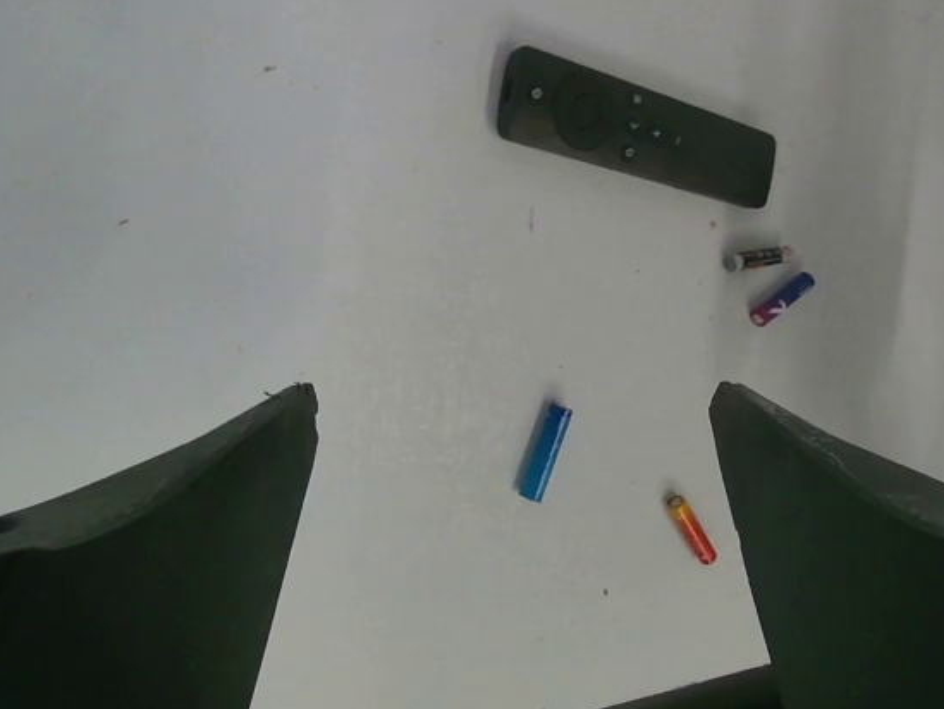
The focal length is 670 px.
Measure the width of the slim black plastic remote from the image. (Unit: centimetres) 3.7 cm
which one closer to camera, the small red-orange cylindrical battery seen at <678, 506> or the slim black plastic remote? the slim black plastic remote
Please tell me the depth of the bright blue battery seen at <547, 441> as seen from the camera. (Unit: centimetres) 29.5 cm
